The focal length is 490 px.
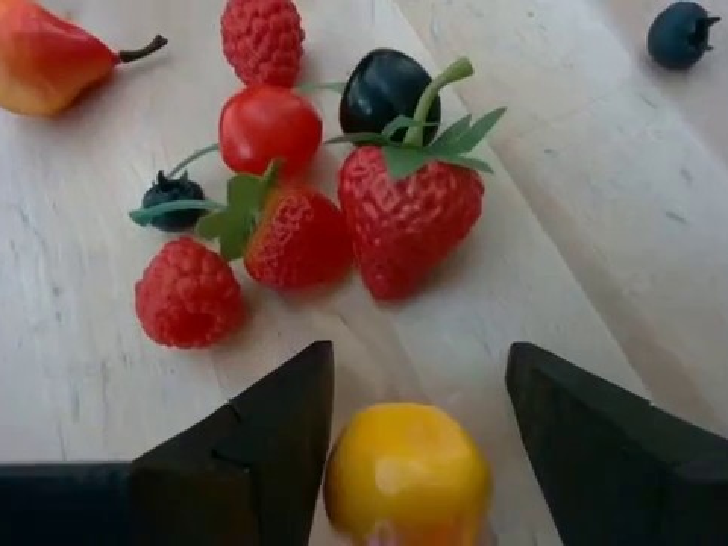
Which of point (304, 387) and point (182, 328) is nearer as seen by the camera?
point (304, 387)

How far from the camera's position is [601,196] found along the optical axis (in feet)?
0.364

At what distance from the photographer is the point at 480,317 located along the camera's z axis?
0.353ft

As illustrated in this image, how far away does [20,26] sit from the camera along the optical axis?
0.129 m

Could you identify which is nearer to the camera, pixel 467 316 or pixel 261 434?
pixel 261 434

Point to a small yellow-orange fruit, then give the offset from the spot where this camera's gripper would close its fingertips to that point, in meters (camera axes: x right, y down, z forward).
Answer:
[405,470], offset (-0.007, 0.012, -0.031)

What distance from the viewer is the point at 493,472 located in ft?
0.321

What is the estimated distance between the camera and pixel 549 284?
0.352 ft

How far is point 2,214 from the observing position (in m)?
0.136

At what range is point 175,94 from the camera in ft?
0.455

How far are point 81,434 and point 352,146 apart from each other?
0.308ft

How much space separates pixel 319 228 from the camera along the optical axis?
0.361ft

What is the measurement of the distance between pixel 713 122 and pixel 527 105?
1.69 inches

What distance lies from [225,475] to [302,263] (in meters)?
0.062

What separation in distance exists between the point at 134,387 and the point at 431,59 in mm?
110

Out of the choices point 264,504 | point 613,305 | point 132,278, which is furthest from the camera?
point 132,278

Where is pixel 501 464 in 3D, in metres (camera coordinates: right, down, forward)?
(0.028, 0.039, 0.098)

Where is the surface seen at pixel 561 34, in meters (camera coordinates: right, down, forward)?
(0.051, -0.062, 0.125)
